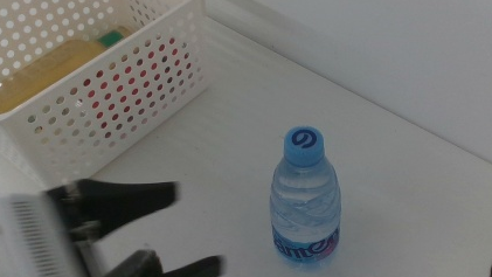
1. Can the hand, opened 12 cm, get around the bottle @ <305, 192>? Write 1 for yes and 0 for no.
1
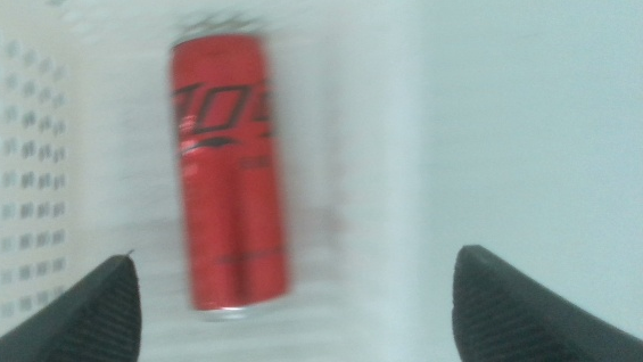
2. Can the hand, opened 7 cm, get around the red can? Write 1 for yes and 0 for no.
1
